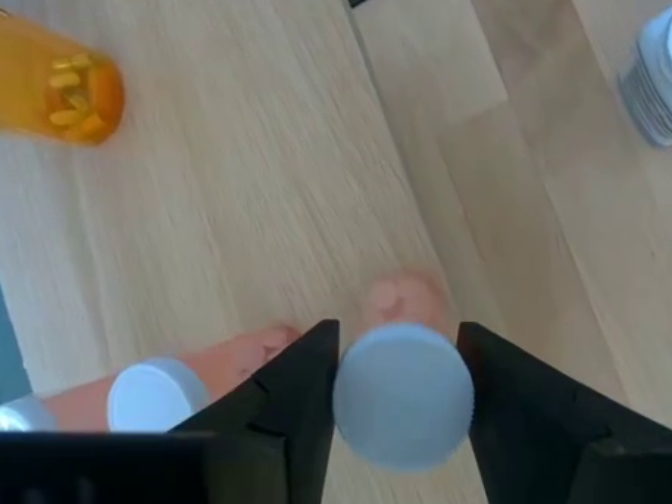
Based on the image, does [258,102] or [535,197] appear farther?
[535,197]

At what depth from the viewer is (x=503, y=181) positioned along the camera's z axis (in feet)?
0.897

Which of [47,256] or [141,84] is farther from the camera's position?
[47,256]

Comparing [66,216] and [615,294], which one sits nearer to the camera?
[66,216]

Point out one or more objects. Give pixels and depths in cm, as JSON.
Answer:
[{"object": "pink bottle", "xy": [400, 388], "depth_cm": 8.9}, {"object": "shelf", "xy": [250, 168], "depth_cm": 16.9}]

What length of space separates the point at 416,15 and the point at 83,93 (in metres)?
0.199

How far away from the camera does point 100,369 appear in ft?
0.666

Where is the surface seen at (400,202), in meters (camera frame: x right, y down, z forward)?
(0.020, -0.016, 0.148)

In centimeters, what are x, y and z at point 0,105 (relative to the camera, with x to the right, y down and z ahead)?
(-10.6, -4.6, 15.4)

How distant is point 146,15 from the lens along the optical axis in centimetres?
18.4

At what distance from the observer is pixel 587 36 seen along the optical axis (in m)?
0.252

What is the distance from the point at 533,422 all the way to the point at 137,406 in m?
0.089

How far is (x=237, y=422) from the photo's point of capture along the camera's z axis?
0.205ft

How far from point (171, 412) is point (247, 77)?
11.4cm

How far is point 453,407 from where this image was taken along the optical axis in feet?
0.287

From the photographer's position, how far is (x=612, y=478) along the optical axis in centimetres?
4.9

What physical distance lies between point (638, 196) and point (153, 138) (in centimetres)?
23.9

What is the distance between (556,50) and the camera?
0.847ft
